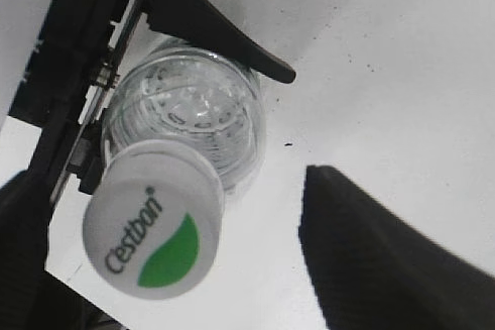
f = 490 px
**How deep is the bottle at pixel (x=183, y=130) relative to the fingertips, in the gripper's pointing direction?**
5.0 cm.

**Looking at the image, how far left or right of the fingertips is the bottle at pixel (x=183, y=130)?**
Right: 0.4 cm.

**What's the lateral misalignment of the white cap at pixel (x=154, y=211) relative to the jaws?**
Left: 0.5 cm.

